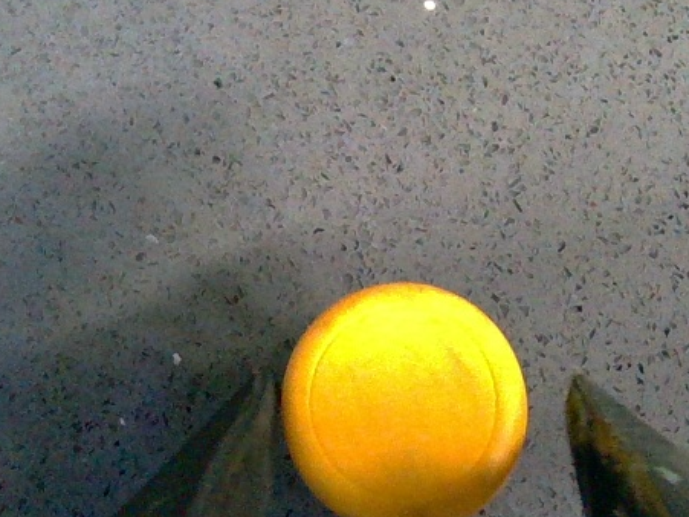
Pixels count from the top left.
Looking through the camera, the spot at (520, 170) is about 0.18 m away.
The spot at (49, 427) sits 0.17 m from the camera.
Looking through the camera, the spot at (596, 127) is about 0.18 m away.
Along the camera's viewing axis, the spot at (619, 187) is 0.18 m out.
